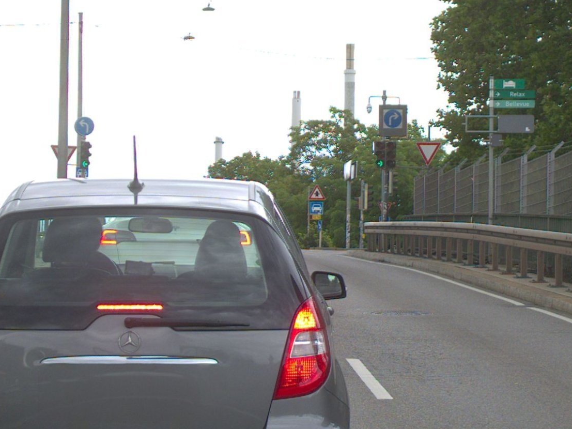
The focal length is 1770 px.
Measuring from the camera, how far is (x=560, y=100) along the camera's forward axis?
38.0 m

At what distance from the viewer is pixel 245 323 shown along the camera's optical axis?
22.3 feet

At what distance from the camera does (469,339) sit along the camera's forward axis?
60.3ft

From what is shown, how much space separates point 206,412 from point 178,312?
1.79 feet

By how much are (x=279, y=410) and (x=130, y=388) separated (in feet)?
1.90

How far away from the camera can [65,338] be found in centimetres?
676

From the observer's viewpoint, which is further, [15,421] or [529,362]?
[529,362]

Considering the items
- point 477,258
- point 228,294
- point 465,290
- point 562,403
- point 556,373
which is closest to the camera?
point 228,294

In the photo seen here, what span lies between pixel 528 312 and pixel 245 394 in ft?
52.8

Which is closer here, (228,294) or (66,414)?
(66,414)

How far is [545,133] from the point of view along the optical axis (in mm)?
34615

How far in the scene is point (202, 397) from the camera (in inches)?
270

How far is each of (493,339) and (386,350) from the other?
1.70 m

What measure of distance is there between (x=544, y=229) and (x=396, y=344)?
14.2 meters

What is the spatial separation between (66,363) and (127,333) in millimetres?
263

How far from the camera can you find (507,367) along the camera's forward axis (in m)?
15.5

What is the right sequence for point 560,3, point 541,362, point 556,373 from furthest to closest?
point 560,3, point 541,362, point 556,373

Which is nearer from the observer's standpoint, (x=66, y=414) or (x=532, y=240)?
(x=66, y=414)

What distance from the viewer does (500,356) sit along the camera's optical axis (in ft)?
54.4

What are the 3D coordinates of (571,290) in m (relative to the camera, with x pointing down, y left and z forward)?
(1.07, -4.06, 25.26)

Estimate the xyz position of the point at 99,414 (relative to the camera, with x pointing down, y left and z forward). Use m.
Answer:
(0.76, 0.72, 6.78)

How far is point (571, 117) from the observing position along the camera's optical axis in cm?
3751

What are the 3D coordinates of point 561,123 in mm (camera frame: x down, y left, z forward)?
(-2038, -6226, 40175)
